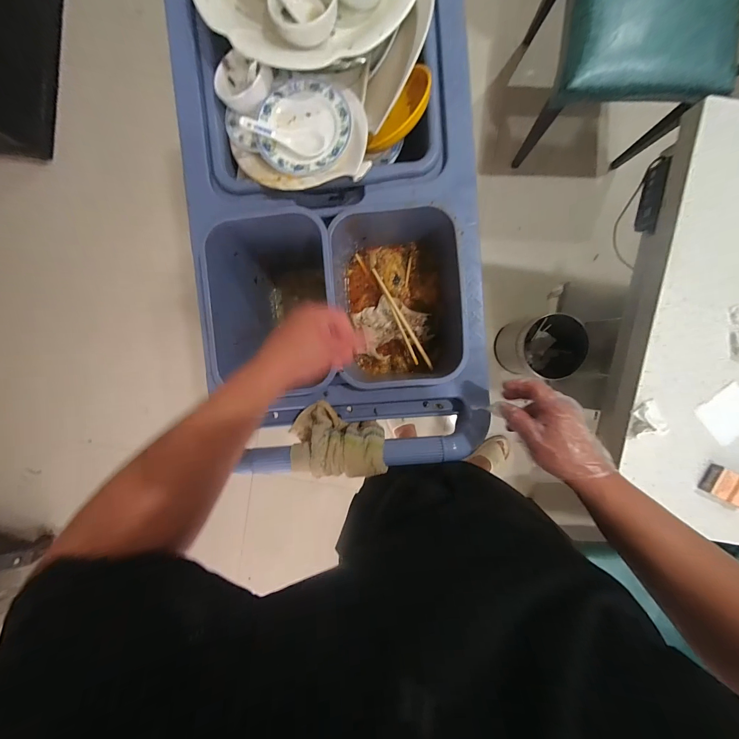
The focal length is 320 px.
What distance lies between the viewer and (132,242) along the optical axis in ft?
5.399

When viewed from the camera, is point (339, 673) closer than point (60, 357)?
Yes

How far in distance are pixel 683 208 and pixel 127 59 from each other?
1993mm

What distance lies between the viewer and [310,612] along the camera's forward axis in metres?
0.436

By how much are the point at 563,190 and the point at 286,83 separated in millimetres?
1276

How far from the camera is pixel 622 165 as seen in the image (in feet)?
4.127

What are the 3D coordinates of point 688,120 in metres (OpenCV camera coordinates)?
(0.596, -0.465, 0.598)

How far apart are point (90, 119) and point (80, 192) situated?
1.003ft

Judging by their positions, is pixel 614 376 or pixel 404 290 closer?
pixel 404 290

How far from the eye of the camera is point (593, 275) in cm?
138.8

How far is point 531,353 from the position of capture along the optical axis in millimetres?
1280

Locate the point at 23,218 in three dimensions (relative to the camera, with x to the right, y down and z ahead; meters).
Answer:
(-1.551, -0.677, 1.436)

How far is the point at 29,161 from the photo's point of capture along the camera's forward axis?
1397 millimetres

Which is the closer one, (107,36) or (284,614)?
(284,614)

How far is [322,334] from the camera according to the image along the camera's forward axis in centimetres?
35.8

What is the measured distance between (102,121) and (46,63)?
20.6 centimetres

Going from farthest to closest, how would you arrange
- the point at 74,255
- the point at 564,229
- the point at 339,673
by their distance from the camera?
the point at 74,255, the point at 564,229, the point at 339,673

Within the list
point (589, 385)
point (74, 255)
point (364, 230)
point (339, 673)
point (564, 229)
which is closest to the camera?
point (339, 673)

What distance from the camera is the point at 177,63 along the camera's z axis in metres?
0.505

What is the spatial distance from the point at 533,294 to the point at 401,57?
134.5 centimetres

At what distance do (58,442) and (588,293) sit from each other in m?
2.450

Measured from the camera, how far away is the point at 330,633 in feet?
1.422

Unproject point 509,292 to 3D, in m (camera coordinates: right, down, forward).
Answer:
(0.712, -0.390, 1.626)
